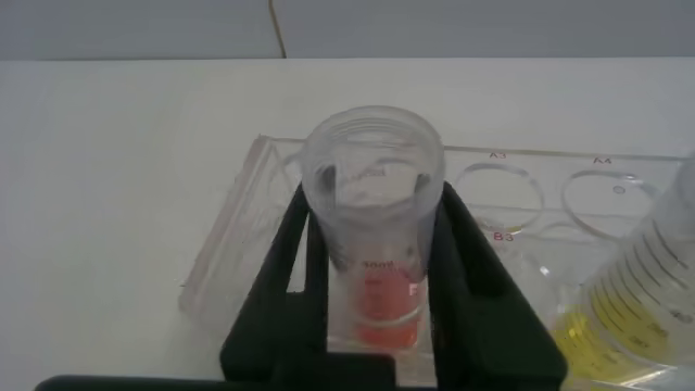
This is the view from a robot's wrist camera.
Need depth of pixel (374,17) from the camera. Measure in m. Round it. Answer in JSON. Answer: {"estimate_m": 0.29}
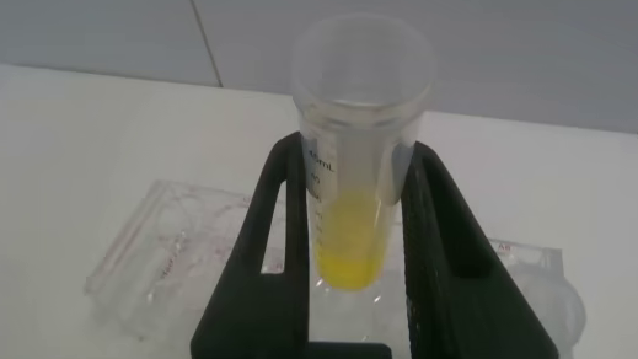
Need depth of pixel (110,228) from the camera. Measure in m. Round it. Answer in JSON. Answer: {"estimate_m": 0.33}
